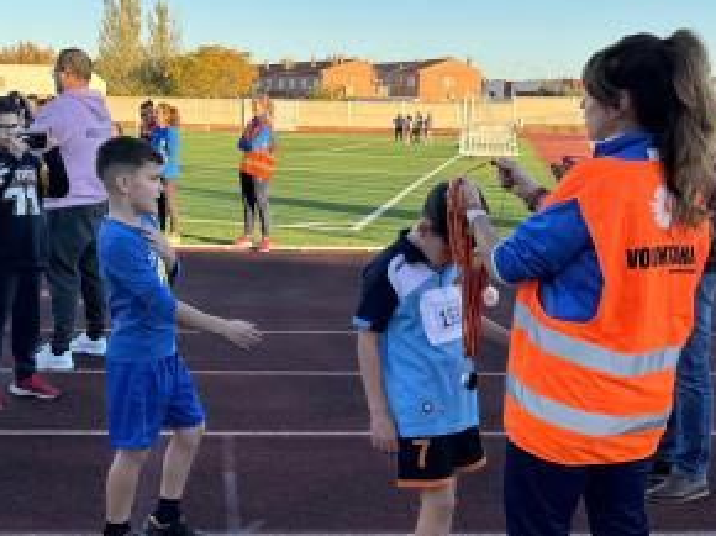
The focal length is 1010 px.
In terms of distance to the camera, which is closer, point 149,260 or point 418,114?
point 149,260

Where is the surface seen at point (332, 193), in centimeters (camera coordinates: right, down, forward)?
(-60, -165, 2277)

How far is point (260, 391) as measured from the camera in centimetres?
740

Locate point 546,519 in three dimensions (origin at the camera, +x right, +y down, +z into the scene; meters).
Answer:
(0.55, 0.75, 3.02)

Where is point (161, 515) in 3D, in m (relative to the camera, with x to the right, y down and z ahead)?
(-0.90, 1.13, 4.51)

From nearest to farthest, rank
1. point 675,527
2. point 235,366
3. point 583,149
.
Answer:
point 675,527 < point 235,366 < point 583,149

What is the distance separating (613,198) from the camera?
2790mm

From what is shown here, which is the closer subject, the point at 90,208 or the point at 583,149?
the point at 90,208

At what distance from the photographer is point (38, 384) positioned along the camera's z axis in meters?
6.90

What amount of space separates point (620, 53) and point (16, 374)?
5.31 meters

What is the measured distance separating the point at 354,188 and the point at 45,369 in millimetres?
16775

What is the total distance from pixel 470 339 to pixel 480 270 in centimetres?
24

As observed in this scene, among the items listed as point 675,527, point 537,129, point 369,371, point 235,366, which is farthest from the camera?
point 537,129

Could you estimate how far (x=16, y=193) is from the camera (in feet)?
21.8

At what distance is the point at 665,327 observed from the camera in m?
2.96

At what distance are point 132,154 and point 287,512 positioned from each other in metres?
2.04

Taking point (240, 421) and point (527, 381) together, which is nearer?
point (527, 381)

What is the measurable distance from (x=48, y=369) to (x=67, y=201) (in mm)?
1307

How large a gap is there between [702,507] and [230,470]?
2532mm

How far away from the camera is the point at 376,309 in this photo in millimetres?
3502

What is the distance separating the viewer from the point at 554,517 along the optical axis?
3026mm

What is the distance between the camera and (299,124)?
63062 mm

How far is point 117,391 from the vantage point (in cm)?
413
